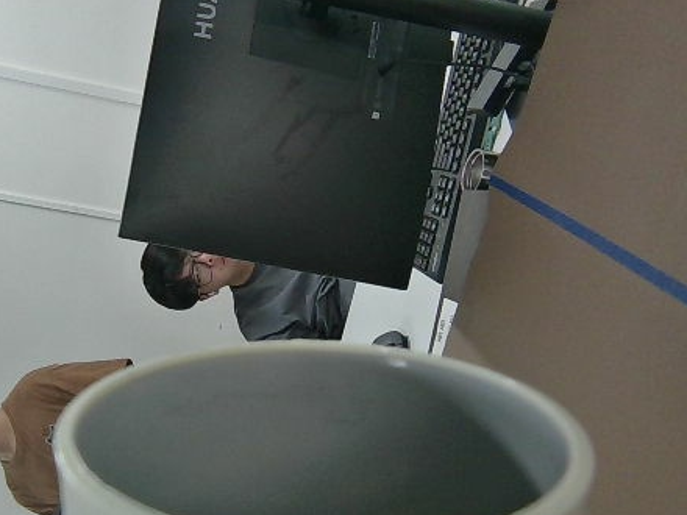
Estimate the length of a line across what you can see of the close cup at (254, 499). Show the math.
Physical span: about 7.6 cm
Endpoints: (61, 499), (586, 499)
Span in pixels = 586 - 61 = 525 px
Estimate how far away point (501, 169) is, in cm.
67.9
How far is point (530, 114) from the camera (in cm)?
64.3
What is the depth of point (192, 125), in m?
0.74
